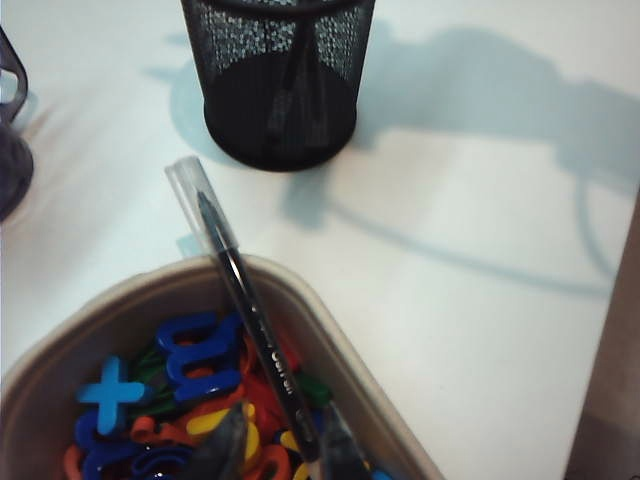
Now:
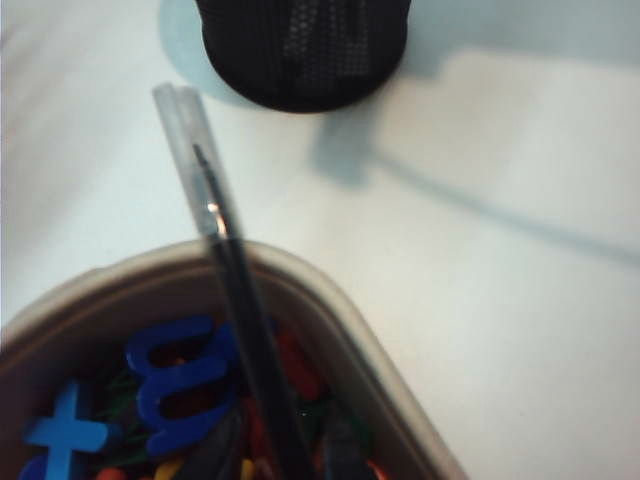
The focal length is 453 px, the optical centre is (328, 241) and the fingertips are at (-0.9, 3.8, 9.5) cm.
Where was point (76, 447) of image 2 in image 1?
[121, 400]
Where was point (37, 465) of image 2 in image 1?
[89, 416]
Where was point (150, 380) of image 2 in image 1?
[175, 354]
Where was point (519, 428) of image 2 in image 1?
[440, 398]
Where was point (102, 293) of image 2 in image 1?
[146, 289]
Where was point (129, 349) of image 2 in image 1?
[159, 332]
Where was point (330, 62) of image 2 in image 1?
[300, 136]
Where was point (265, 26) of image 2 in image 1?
[255, 112]
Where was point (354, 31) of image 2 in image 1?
[317, 116]
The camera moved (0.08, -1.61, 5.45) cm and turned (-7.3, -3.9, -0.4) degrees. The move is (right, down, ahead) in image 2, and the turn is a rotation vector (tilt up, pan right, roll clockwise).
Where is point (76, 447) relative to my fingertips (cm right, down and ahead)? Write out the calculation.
Same point in image 1: (121, 400)
Lens distortion: small
Without the rotation = (121, 400) rotated by (7.3, 3.9, 0.4) degrees = (163, 333)
Disparity in y = 333 - 447 = -114 px
Pixels from centre = 333 - 241 = 92 px
Depth = (focal length * move down - pixels from centre * move ahead) / disparity = (453 * (-1.61) - 92 * 5.45) / (-114) = (-729.33 - 501.4) / (-114) = -1230.73 / (-114) = 10.8 cm
Right of the camera = (x - centre x) * depth / focal length = (76 - 328) * 10.8 / 453 = -6.0 cm
Down from the camera = (y - centre y) * depth / focal length = (447 - 241) * 10.8 / 453 = 4.9 cm
From the fingertips = (right, down, depth) - fingertips = (-6.0, 4.9, 10.8) - (-0.9, 3.8, 9.5) = (-5.1, 1.1, 1.3) cm
Between the fingers? no
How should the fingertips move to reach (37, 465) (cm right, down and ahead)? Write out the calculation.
Same point in image 1: (89, 416)
Lens distortion: small
Without the rotation = (89, 416) rotated by (7.3, 3.9, 0.4) degrees = (134, 347)
Disparity in y = 347 - 465 = -118 px
Pixels from centre = 347 - 241 = 106 px
Depth = (focal length * move down - pixels from centre * move ahead) / disparity = (453 * (-1.61) - 106 * 5.45) / (-118) = (-729.33 - 577.7) / (-118) = -1307.03 / (-118) = 11.1 cm
Right of the camera = (x - centre x) * depth / focal length = (37 - 328) * 11.1 / 453 = -7.1 cm
Down from the camera = (y - centre y) * depth / focal length = (465 - 241) * 11.1 / 453 = 5.5 cm
From the fingertips = (right, down, depth) - fingertips = (-7.1, 5.5, 11.1) - (-0.9, 3.8, 9.5) = (-6.2, 1.7, 1.6) cm
Between the fingers? no
